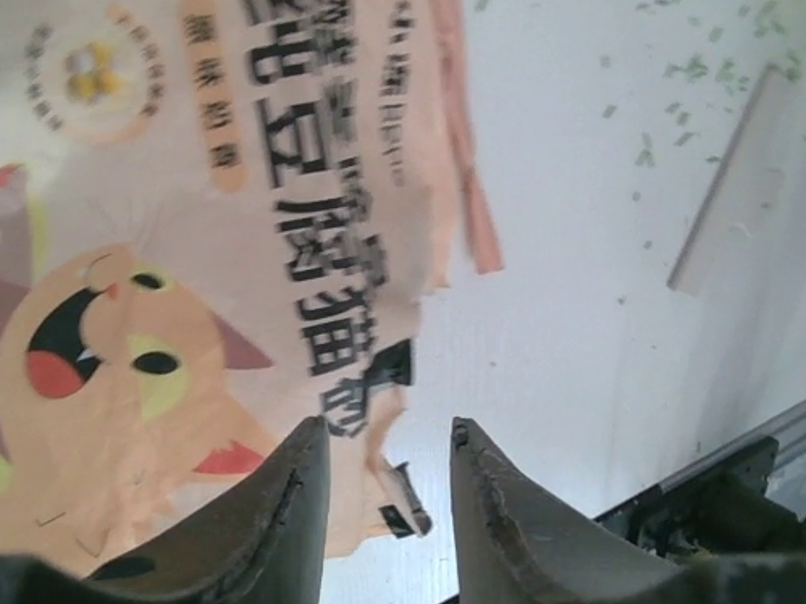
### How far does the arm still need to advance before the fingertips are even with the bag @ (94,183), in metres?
About 0.083 metres

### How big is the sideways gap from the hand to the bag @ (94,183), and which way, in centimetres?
Left: 8.6 centimetres

